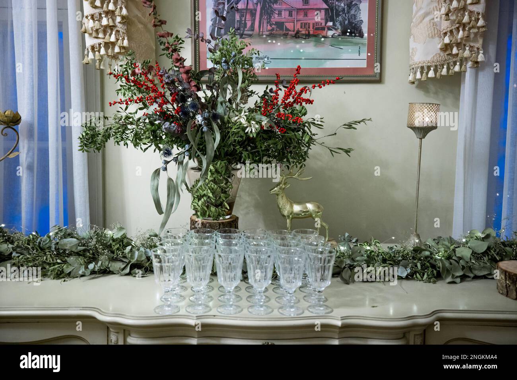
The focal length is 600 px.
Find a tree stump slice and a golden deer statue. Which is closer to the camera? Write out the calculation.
Tree stump slice: at (214, 223), depth ~ 166.5 cm
Golden deer statue: at (296, 206), depth ~ 184.8 cm
Compare the depths: 166.5 < 184.8
Closer to the camera: tree stump slice
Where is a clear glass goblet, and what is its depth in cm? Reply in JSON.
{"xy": [229, 276], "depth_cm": 143.4}
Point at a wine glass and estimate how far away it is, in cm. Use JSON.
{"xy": [259, 276], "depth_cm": 142.8}
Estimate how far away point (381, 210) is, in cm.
226.3
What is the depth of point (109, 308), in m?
1.414
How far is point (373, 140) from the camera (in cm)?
222.8
